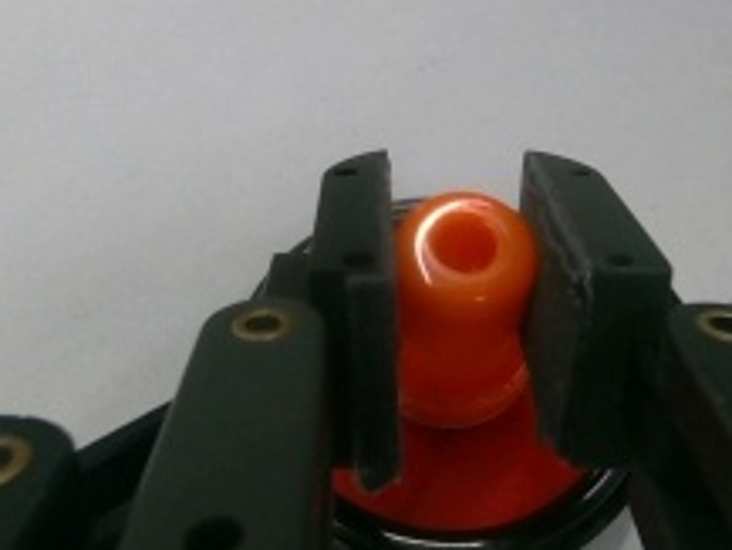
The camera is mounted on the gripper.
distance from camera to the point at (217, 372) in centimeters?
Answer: About 6.5 cm
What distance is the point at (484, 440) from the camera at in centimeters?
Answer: About 10.1 cm
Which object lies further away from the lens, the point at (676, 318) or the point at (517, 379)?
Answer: The point at (517, 379)
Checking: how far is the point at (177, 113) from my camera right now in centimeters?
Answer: About 16.8 cm
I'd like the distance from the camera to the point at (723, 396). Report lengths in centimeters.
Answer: About 6.0 cm
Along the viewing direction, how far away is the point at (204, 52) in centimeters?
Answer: About 18.1 cm
